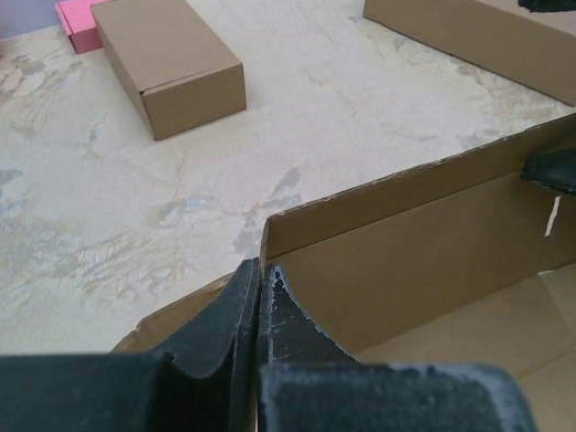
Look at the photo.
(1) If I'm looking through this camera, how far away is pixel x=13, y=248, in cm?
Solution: 31.5
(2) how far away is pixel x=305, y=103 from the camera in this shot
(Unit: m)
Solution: 0.415
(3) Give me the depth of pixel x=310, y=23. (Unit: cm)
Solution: 51.0
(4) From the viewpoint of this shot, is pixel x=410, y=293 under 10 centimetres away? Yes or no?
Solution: No.
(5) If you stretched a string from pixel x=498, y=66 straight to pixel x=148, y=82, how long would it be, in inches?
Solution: 13.5
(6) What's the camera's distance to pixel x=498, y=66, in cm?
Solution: 43.5
